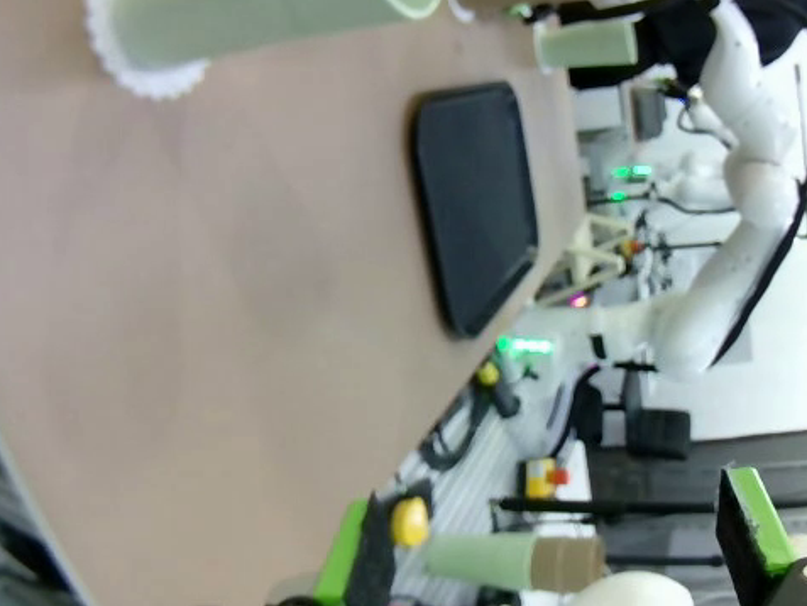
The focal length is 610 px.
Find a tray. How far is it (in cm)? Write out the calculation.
Pixel: (477, 200)
Opposite edges: (457, 89), (493, 316)
Span in pixels = sqrt((493 - 457)^2 + (316 - 89)^2) = 230 px
Physical span: about 26.4 cm
Distance = focal length * physical span / span in pixels = 610 * 26.4 / 230 = 70.0 cm
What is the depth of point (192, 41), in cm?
25.9
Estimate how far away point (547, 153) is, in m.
1.050
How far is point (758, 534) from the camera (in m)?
0.098
